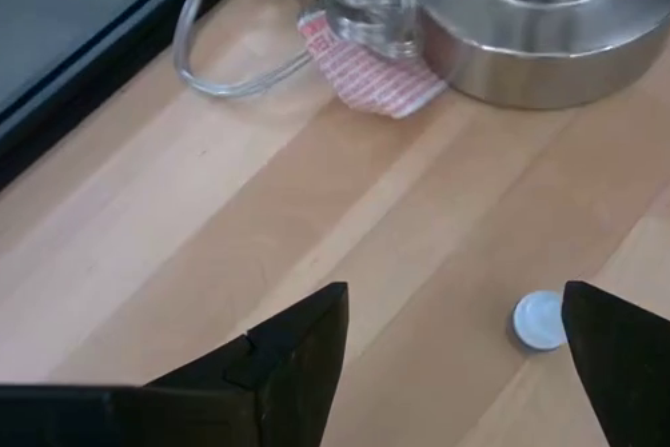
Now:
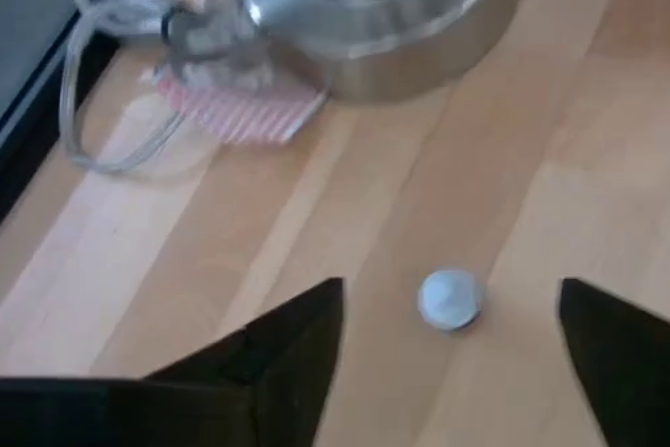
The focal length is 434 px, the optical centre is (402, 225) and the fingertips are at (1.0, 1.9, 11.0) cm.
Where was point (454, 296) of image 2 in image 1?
[549, 317]
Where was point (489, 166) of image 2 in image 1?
[592, 200]
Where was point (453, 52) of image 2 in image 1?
[583, 79]
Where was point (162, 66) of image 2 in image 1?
[312, 8]
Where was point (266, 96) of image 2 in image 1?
[399, 67]
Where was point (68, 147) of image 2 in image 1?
[177, 58]
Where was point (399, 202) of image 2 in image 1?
[496, 209]
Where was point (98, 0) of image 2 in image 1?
out of view
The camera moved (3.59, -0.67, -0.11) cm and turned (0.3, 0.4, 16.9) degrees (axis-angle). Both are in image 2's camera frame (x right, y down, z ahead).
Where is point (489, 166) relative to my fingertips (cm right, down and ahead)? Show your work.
Same point in image 1: (592, 200)
Lens distortion: small
With the camera's turn undone = (592, 200) rotated by (-0.3, -0.4, -16.9) degrees = (573, 149)
Disparity in x = 573 − 489 = 84 px
Pixels from centre = 573 − 402 = 171 px
Depth = (focal length × move right − pixels from centre × move ahead) ÷ disparity = (434 × 3.59 − 171 × (-0.11)) ÷ 84 = (1558.06 − (-18.81)) ÷ 84 = 1576.87 ÷ 84 = 18.8 cm
Right of the camera = (x − centre x) × depth ÷ focal length = (489 − 402) × 18.8 ÷ 434 = 3.8 cm
Down from the camera = (y − centre y) × depth ÷ focal length = (166 − 225) × 18.8 ÷ 434 = -2.6 cm
Offset = (right, down, depth) − fingertips = (3.8, -2.6, 18.8) − (1.0, 1.9, 11.0) = (2.8, -4.5, 7.8) cm
Between the fingers? no
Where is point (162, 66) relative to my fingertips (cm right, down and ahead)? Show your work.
Same point in image 1: (312, 8)
Lens distortion: small
With the camera's turn undone = (312, 8) rotated by (-0.3, -0.4, -16.9) degrees = (250, 46)
Disparity in x = 250 − 162 = 88 px
Pixels from centre = 250 − 402 = -152 px
Depth = (focal length × move right − pixels from centre × move ahead) ÷ disparity = (434 × 3.59 − (-152) × (-0.11)) ÷ 88 = (1558.06 − 16.72) ÷ 88 = 1541.34 ÷ 88 = 17.5 cm
Right of the camera ≈ -9.8 cm
Down from the camera ≈ -6.5 cm
Offset = (right, down, depth) − fingertips = (-9.8, -6.5, 17.5) − (1.0, 1.9, 11.0) = (-10.8, -8.4, 6.5) cm
Between the fingers? no
